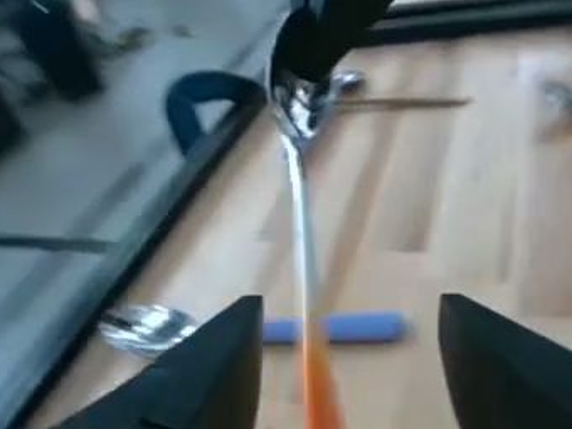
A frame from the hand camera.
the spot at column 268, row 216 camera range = 39 centimetres
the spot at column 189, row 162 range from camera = 46 centimetres
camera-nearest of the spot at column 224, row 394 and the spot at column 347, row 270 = The spot at column 224, row 394
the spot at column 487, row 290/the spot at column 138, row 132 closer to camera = The spot at column 487, row 290
